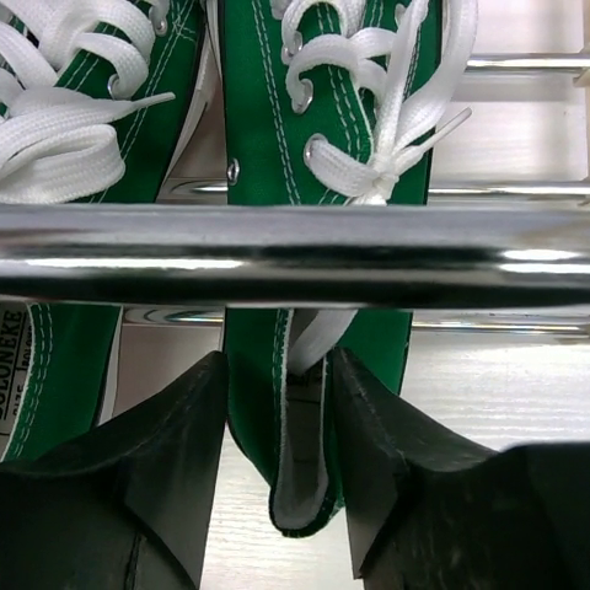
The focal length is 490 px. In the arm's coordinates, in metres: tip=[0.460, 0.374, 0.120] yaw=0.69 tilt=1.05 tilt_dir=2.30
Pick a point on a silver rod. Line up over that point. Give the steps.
Silver rod: at (294, 252)
Where the gripper would land: (279, 361)
Error right in the picture ≈ 0.009 m
Error up in the picture ≈ 0.021 m
Picture right, in the arm's axes = (cos(yaw), sin(yaw)) = (cos(0.69), sin(0.69)) = (0.771, 0.637)
Picture up, in the arm's axes = (-sin(yaw), cos(yaw)) = (-0.637, 0.771)
Move = error right * picture right + error up * picture up = 0.009 * (0.771, 0.637) + 0.021 * (-0.637, 0.771) = (-0.006, 0.022) m
Goal = tip + move = (0.460, 0.374) + (-0.006, 0.022) = (0.454, 0.396) m
Distance to move = sqrt((-0.006)^2 + 0.022^2) = 0.023 m
Already lined up (within 0.02 m)? 0.023 >= 0.02, so no
